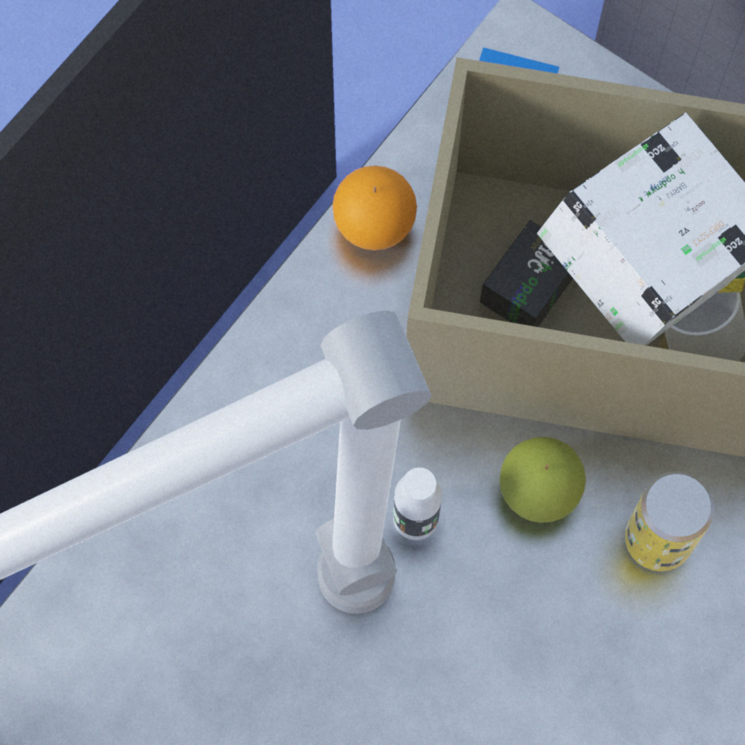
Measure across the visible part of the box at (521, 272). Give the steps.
Actual size ≈ 6.7 cm
Opposite edges: (502, 258), (557, 298)
Size in pixels = √((557 - 502)² + (298 - 258)²) = 68 px
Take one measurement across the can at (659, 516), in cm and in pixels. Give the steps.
Actual size ≈ 6.4 cm
Opposite edges: (637, 504), (701, 538)
Size in pixels = √((701 - 637)² + (538 - 504)²) = 72 px
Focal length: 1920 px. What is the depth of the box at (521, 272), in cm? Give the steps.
Depth = focal length × actual size / size in pixels = 1920 × 6.7 / 68 = 189.2 cm
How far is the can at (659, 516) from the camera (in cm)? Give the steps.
Depth = focal length × actual size / size in pixels = 1920 × 6.4 / 72 = 170.7 cm
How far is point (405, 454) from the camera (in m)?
1.863
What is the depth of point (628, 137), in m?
1.820
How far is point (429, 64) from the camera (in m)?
2.924
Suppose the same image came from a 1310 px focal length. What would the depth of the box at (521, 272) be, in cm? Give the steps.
Depth = focal length × actual size / size in pixels = 1310 × 6.7 / 68 = 129.1 cm
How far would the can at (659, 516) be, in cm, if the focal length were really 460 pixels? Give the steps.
Depth = focal length × actual size / size in pixels = 460 × 6.4 / 72 = 40.9 cm
